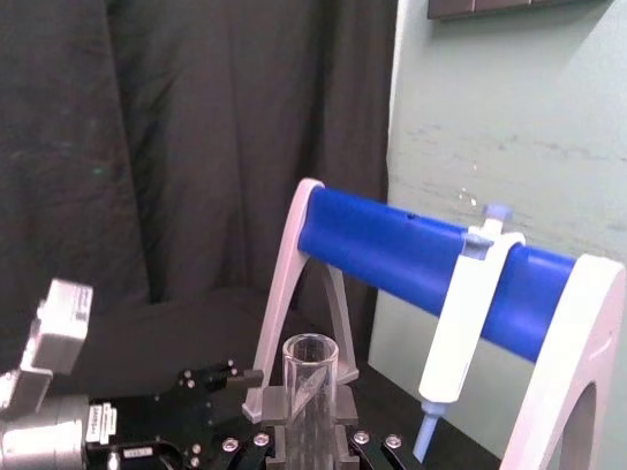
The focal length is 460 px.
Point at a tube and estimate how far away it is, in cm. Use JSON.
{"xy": [309, 354], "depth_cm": 14.5}
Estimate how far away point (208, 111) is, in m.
0.749
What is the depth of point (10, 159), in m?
0.629
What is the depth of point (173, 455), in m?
0.361
